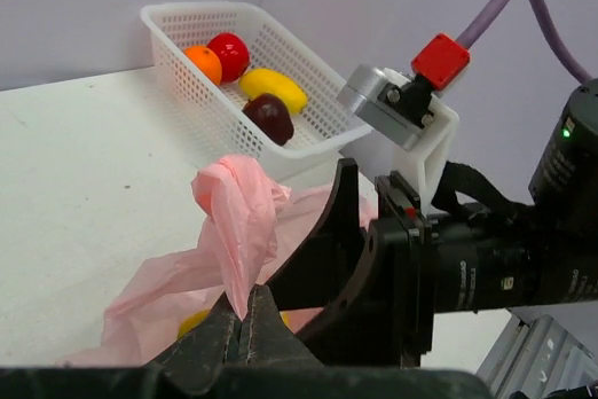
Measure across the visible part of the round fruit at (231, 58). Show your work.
Physical size ~ 7.5 cm
Endpoints: (221, 33), (239, 76)
Size in the image = sqrt((239 - 221)**2 + (76 - 33)**2) = 47 px
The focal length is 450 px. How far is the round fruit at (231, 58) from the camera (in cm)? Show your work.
Depth = focal length * physical size / size in the image = 450 * 7.5 / 47 = 71.8 cm
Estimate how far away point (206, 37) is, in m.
0.777
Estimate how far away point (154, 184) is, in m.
0.606
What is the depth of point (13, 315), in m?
0.435
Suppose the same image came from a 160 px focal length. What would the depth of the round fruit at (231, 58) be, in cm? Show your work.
Depth = focal length * physical size / size in the image = 160 * 7.5 / 47 = 25.5 cm
